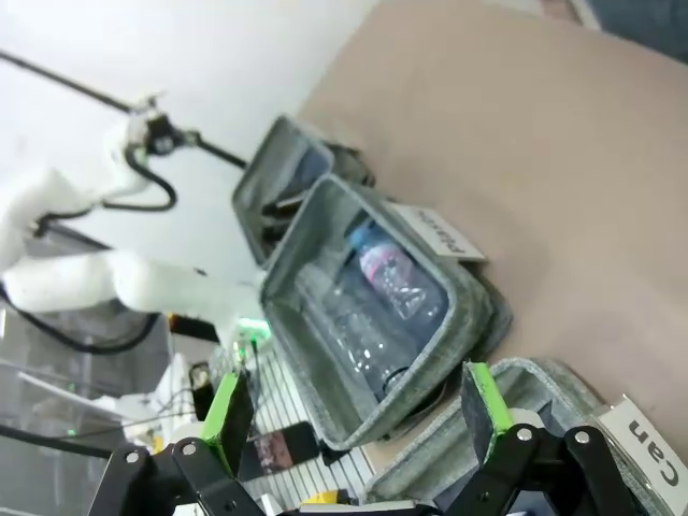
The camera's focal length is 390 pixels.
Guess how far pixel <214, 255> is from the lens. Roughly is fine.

Approximately 1.59 meters.

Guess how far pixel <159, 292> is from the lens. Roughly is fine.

Approximately 0.79 meters.

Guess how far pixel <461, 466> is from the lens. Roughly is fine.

Approximately 0.34 meters.

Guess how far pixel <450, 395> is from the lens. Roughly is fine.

Approximately 0.40 meters.

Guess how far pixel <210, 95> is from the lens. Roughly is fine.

Approximately 1.17 meters.

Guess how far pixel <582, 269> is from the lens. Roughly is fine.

Approximately 0.33 meters.

